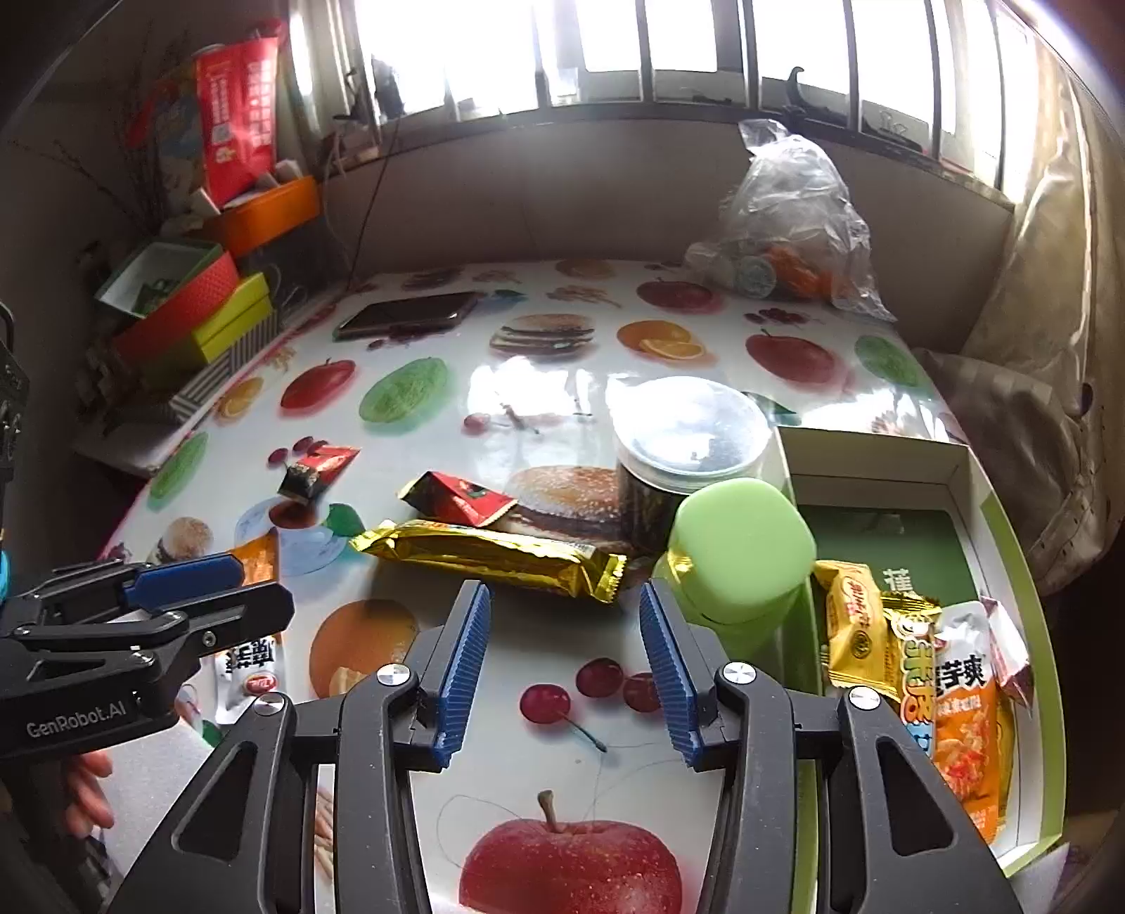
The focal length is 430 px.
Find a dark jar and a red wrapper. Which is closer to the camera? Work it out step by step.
Dark jar: pixel (682, 449), depth ≈ 17.2 cm
Red wrapper: pixel (457, 499), depth ≈ 21.8 cm
Depths: 17.2 < 21.8
Closer to the camera: dark jar
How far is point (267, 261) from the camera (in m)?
0.488
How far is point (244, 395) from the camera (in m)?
0.384
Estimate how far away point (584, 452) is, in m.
0.263
